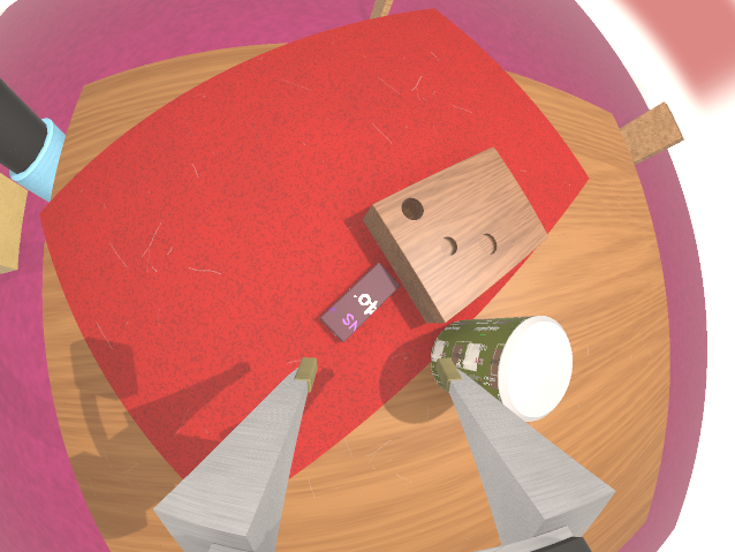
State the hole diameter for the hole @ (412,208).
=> roughly 0.02 meters
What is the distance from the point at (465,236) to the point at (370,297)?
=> roughly 0.10 meters
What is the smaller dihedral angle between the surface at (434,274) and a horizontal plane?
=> roughly 0 degrees
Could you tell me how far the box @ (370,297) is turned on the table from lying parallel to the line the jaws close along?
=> roughly 45 degrees
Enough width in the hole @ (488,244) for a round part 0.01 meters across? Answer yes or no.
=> yes
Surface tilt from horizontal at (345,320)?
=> roughly 0 degrees
